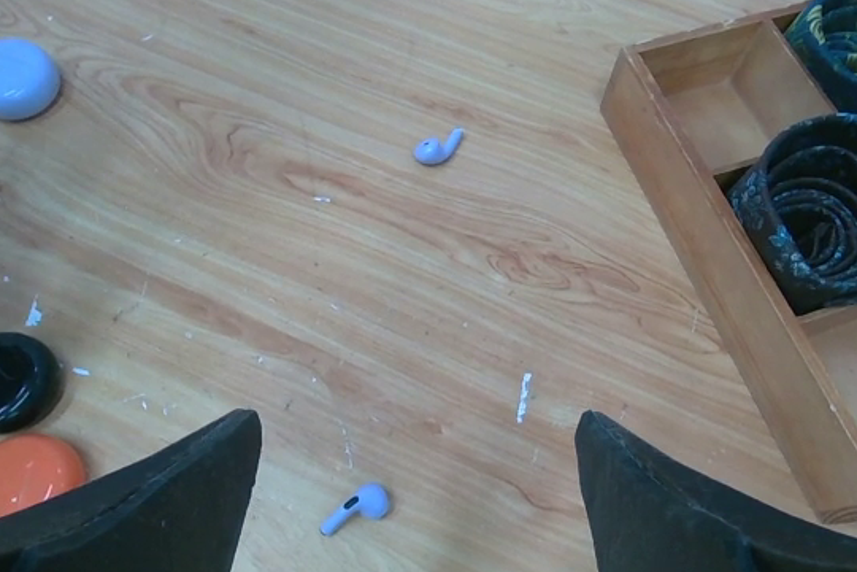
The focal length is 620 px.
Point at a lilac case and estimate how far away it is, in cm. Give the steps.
Location: (11, 78)
Edge pixels: (11, 38), (11, 121)
Apparent size = 121 - 38 = 83 px
True size: about 4.9 cm
Depth = focal length * true size / apparent size = 620 * 4.9 / 83 = 36.6 cm
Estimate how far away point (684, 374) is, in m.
0.317
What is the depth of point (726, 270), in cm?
30.5
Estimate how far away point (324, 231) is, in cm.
33.8
